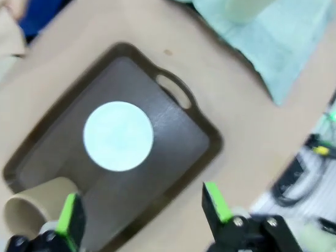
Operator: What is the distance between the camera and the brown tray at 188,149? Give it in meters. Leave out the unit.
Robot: 0.420
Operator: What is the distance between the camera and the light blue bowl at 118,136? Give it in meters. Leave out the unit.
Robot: 0.361
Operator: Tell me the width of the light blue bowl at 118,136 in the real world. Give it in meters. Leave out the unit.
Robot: 0.117
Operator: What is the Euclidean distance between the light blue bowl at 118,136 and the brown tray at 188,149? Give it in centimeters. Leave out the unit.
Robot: 14.0
